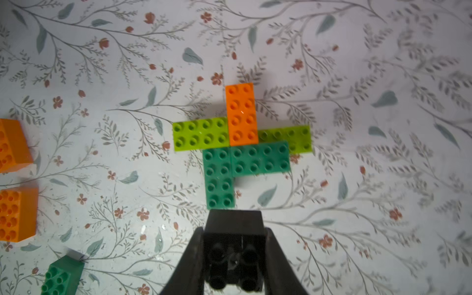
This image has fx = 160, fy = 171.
Q: hey which is further back, the base green brick at pixel 63,274 or the top orange brick at pixel 240,93
A: Probably the base green brick.
Q: Quick check: width of the top orange brick at pixel 240,93?
A: I'd estimate 0.03 m.
Q: Longest side of the top orange brick at pixel 240,93 — how long?
A: Approximately 0.06 m.
